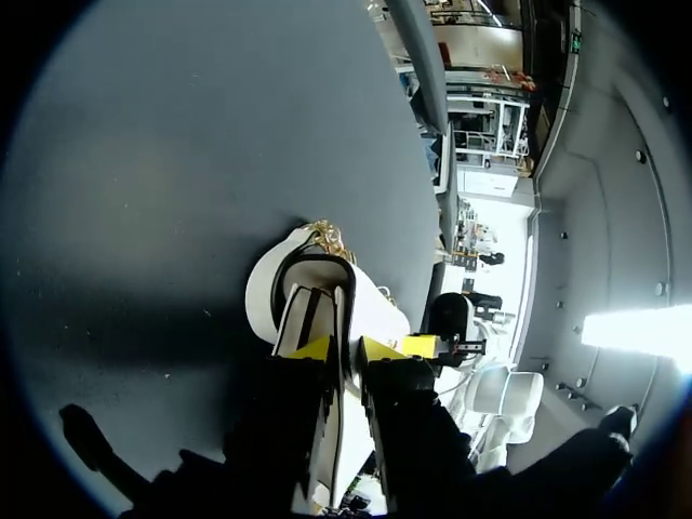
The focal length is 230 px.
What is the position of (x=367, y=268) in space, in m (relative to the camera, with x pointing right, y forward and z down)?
(0.023, 0.249, 0.013)

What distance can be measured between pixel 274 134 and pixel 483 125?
4183 millimetres

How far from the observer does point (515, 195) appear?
4470 mm

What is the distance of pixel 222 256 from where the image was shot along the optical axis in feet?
0.32

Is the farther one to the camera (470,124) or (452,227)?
(470,124)

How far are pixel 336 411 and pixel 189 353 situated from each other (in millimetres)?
74

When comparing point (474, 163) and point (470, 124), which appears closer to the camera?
point (470, 124)

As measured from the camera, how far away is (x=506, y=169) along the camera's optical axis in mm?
3621

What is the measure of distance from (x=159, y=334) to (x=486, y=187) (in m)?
5.62

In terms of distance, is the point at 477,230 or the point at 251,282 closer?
the point at 251,282

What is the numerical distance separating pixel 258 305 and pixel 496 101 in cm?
356.3

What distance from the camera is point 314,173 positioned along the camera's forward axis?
5.85 inches

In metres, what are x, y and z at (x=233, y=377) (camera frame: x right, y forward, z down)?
(-0.065, 0.106, 0.069)

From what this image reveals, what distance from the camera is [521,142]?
273.7 cm

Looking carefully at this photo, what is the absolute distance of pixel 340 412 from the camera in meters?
0.09

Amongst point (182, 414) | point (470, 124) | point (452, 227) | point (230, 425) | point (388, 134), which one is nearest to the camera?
point (182, 414)

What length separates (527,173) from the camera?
12.388 ft

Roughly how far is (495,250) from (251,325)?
6.26m

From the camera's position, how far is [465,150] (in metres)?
3.45

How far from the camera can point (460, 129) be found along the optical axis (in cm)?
301.7

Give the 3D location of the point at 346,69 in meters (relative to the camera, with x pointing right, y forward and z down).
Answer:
(0.001, 0.158, -0.171)

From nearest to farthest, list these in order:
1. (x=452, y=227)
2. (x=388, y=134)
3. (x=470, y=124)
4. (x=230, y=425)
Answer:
(x=230, y=425) → (x=388, y=134) → (x=452, y=227) → (x=470, y=124)

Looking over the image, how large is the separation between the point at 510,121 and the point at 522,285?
13.307 feet
